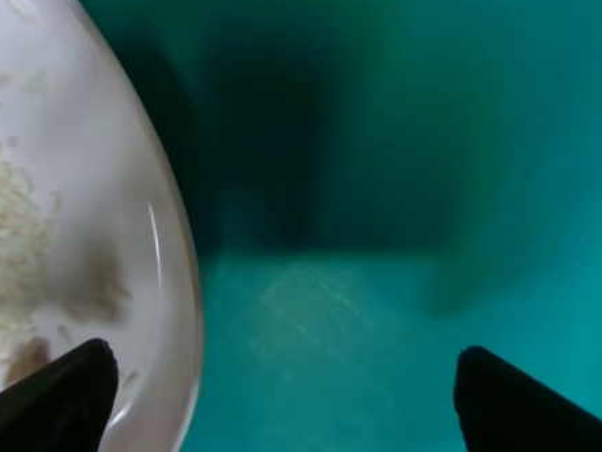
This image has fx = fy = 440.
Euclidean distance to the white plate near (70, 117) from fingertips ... 0.07 metres
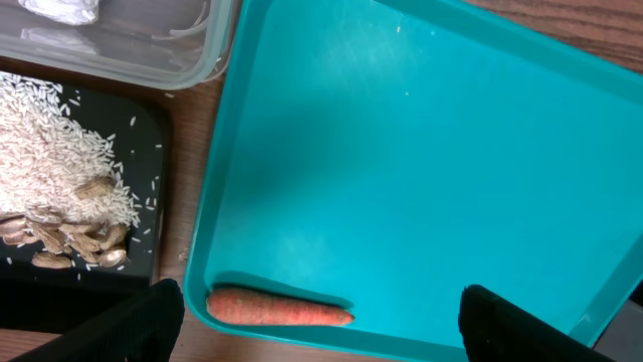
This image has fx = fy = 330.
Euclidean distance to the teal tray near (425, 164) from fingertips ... 0.19 metres
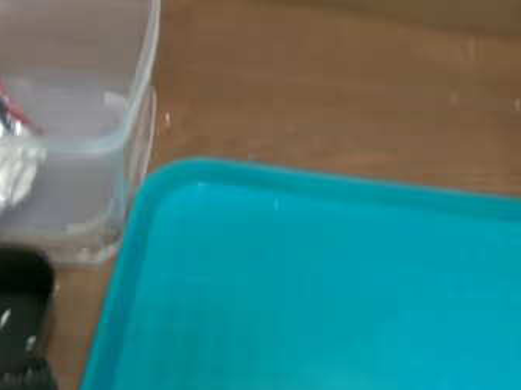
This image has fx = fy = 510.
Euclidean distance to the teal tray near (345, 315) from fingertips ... 0.25 metres
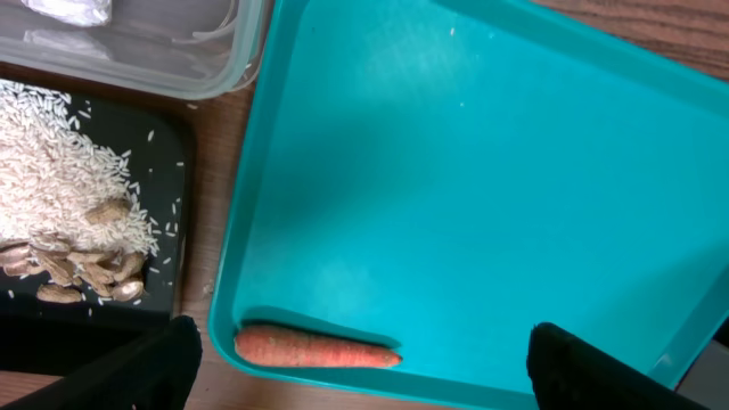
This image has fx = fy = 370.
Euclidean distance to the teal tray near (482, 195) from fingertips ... 0.19 metres
